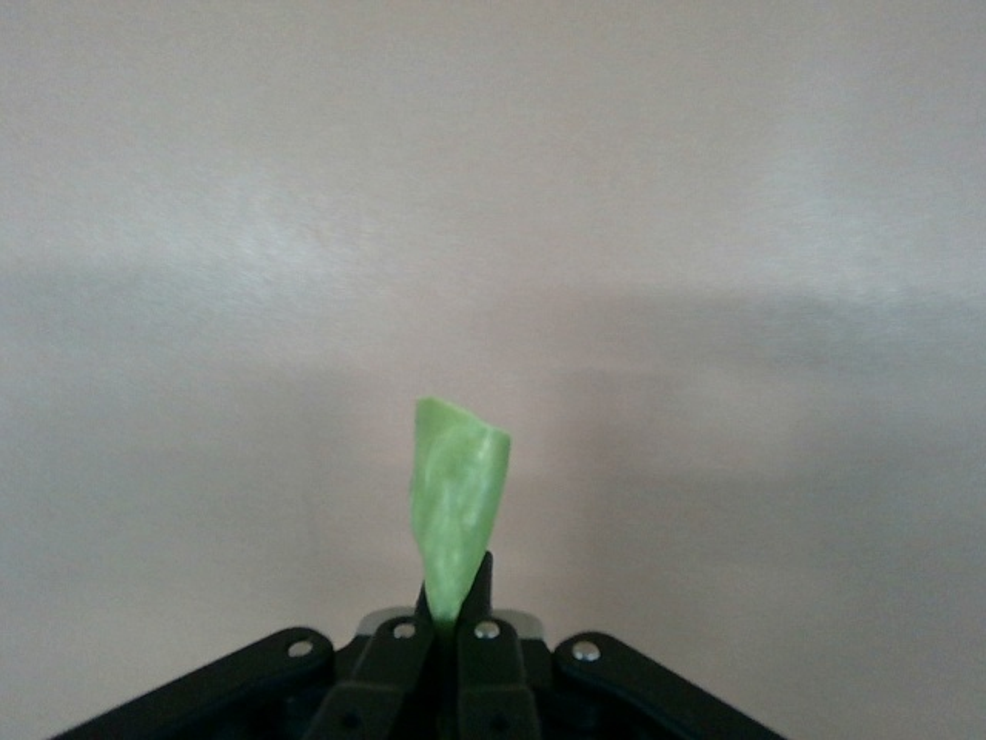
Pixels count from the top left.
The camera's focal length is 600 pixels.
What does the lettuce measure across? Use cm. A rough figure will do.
approximately 2 centimeters
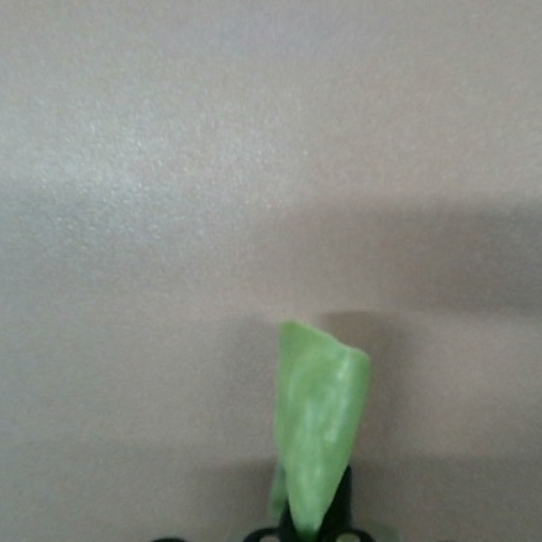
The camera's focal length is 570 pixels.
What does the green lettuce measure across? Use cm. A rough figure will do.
approximately 2 centimeters
